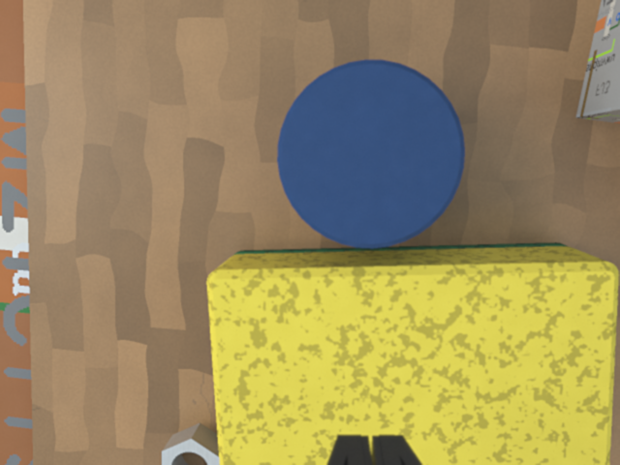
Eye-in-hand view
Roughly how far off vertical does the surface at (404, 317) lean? 90 degrees
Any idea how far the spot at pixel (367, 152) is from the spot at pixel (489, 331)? 5.5 centimetres
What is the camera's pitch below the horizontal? 81 degrees
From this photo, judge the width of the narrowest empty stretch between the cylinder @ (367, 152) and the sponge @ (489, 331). 0.5 centimetres
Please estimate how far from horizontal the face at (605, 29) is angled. 90 degrees
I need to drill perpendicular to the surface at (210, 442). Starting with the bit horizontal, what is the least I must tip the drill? 0 degrees
